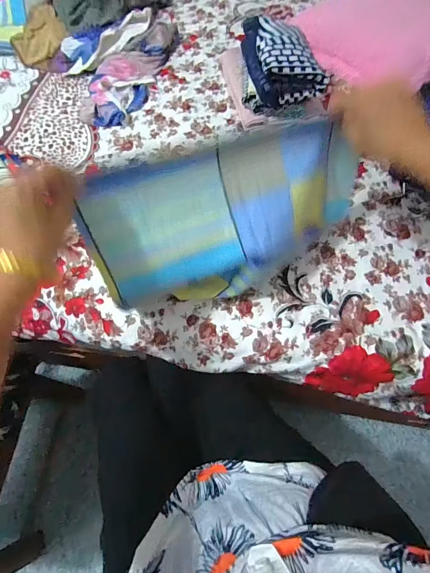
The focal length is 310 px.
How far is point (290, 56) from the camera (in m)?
0.563
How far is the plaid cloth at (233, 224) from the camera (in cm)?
39.8
